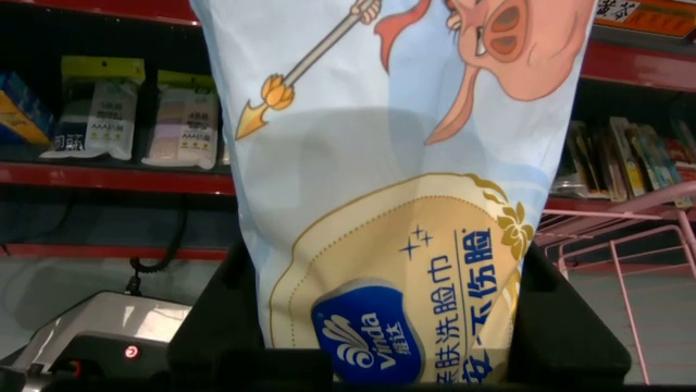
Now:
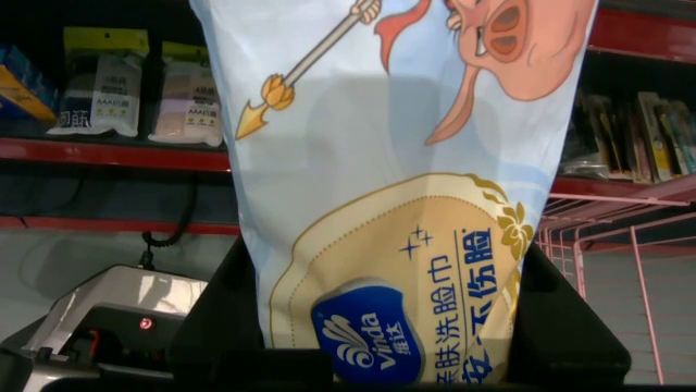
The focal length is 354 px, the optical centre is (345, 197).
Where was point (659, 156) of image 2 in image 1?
[633, 176]
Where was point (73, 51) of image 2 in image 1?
[70, 79]
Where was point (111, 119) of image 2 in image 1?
[105, 143]
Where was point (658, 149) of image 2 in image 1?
[631, 170]
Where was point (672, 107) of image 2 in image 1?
[641, 131]
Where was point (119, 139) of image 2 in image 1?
[112, 163]
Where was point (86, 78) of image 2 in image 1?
[82, 104]
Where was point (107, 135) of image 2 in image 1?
[100, 159]
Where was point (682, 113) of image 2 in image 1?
[651, 137]
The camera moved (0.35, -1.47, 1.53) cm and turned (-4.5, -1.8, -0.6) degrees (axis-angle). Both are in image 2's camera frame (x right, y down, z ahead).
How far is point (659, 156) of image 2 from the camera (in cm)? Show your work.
In image 1: (633, 176)
Lens distortion: small
Corrected for the turn = (633, 176) rotated by (4.5, 1.8, 0.6) degrees = (655, 150)
Shift in y = 150 - 156 = -6 px, too small to triangulate
Depth ~ 79.7 cm
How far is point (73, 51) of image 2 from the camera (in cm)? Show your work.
In image 1: (70, 79)
Lens distortion: small
Corrected for the turn = (70, 79) rotated by (4.5, 1.8, 0.6) degrees = (81, 48)
Shift in x = 81 - 73 = 8 px, too small to triangulate
Depth ~ 67.1 cm
